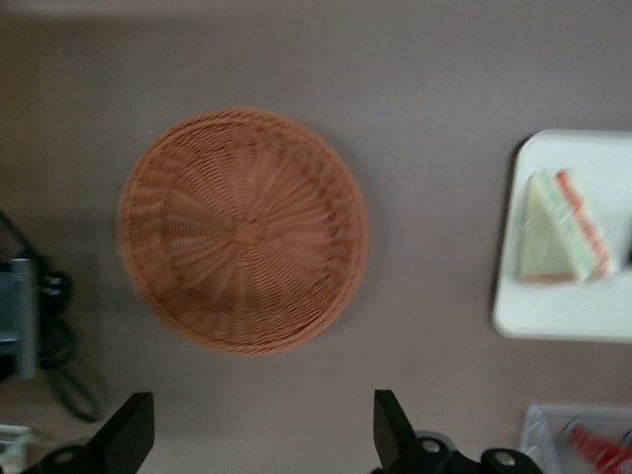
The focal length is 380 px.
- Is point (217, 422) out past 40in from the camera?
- no
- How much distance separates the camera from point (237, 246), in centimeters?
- Point (237, 246) sits about 49.6cm away.
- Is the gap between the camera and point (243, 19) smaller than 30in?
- yes
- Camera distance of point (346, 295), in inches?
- 18.1in, roughly.
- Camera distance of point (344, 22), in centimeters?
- 44.9cm, roughly.
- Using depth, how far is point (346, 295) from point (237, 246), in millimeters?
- I get 154mm.
